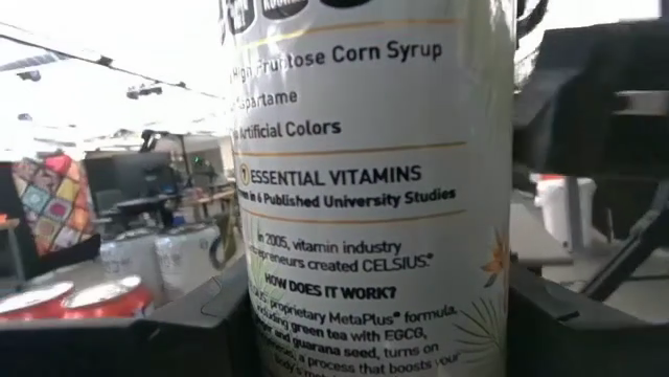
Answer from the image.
How far from the camera would you say point x=19, y=279 is? Round it.
3.3 meters

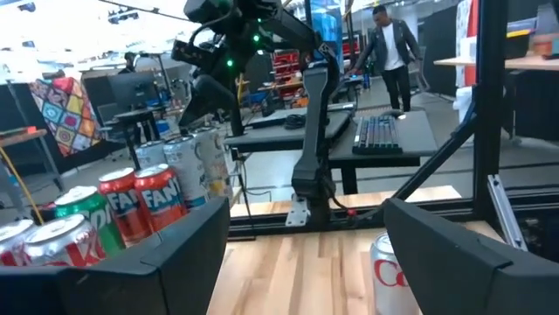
How far from the camera would you say point x=521, y=87 is? Round it.
2.8 meters

